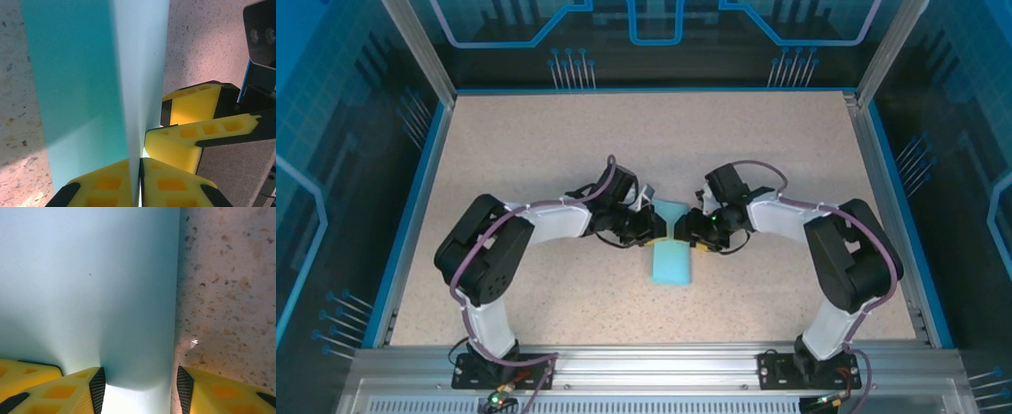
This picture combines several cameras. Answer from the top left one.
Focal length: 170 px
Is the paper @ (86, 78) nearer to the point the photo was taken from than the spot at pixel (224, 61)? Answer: yes
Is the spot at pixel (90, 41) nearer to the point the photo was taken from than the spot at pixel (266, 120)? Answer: yes
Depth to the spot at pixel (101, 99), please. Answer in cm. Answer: 7.4 cm
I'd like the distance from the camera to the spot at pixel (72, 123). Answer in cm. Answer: 8.2 cm
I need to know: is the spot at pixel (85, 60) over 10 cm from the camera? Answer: no
